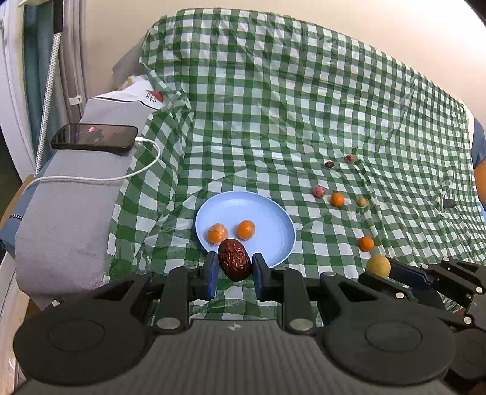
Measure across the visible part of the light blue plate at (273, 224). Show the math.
Actual size: about 20.4 cm
Edge pixels: (197, 213), (295, 237)
Size in pixels = sqrt((295 - 197)^2 + (237 - 213)^2) = 101 px
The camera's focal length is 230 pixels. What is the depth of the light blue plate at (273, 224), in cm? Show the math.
Distance = focal length * actual size / size in pixels = 230 * 20.4 / 101 = 46.5 cm
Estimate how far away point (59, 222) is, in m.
0.219
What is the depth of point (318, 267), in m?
0.422
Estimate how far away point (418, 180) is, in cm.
71.2
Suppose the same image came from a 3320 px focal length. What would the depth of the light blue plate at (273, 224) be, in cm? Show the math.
Distance = focal length * actual size / size in pixels = 3320 * 20.4 / 101 = 670.6 cm
